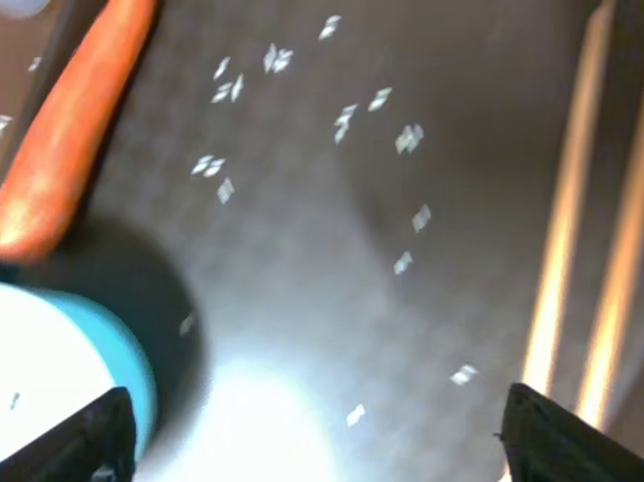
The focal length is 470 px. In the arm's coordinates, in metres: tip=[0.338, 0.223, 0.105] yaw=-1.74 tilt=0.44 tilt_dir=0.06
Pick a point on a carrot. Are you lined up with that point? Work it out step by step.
Carrot: pixel (33, 208)
Where the gripper would land: (350, 335)
Gap right in the image ≈ -0.132 m
Gap up in the image ≈ 0.054 m
Image right, in the arm's axes = (cos(yaw), sin(yaw)) = (cos(-1.74), sin(-1.74)) = (-0.168, -0.986)
Image up, in the arm's axes = (-sin(yaw), cos(yaw)) = (0.986, -0.168)
Move = gap right × image right + gap up × image up = -0.132 × (-0.168, -0.986) + 0.054 × (0.986, -0.168) = (0.075, 0.121) m
Goal = tip + move = (0.338, 0.223) + (0.075, 0.121) = (0.413, 0.344) m
Distance to move = √(0.075² + 0.121²) = 0.142 m
Lined up (within 0.02 m)? 0.142 ≥ 0.02, so no
